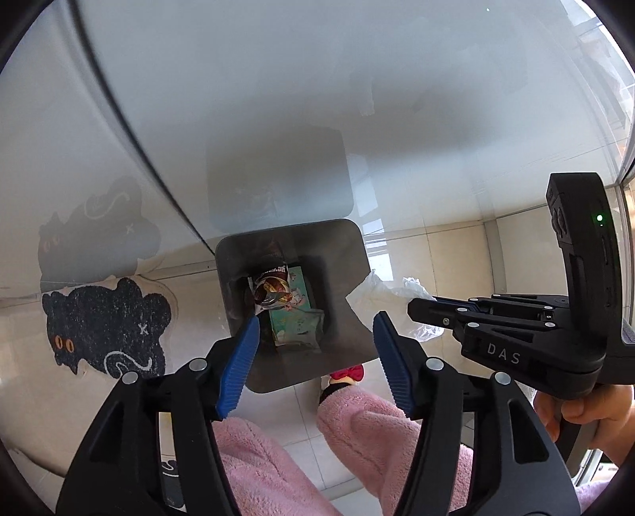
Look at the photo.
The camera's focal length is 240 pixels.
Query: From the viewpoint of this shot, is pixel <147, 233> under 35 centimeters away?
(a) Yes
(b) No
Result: a
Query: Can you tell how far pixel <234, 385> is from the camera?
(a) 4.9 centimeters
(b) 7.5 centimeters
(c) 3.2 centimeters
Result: b
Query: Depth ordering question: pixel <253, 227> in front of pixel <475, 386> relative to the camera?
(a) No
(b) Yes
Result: a
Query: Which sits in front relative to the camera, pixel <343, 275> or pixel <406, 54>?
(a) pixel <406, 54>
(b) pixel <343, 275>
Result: a
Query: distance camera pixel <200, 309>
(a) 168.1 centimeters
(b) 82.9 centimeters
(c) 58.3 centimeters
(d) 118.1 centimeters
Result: c
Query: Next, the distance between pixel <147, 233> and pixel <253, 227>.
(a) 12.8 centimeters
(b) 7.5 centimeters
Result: a
